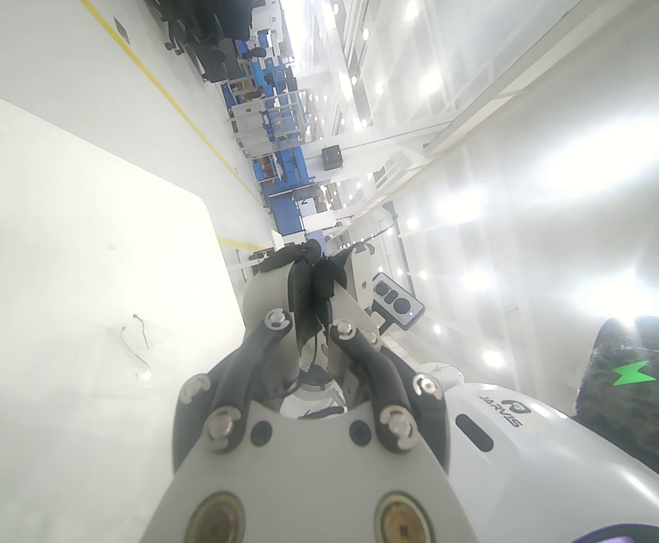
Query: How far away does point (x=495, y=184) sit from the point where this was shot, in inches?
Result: 155.1 inches
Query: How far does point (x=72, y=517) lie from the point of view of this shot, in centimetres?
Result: 23.5 centimetres
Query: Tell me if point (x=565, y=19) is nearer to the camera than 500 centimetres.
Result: yes
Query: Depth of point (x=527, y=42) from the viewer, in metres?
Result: 2.987 metres
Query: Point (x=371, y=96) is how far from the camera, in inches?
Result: 213.4 inches
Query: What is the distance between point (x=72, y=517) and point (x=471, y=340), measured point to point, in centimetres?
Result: 613.4 centimetres
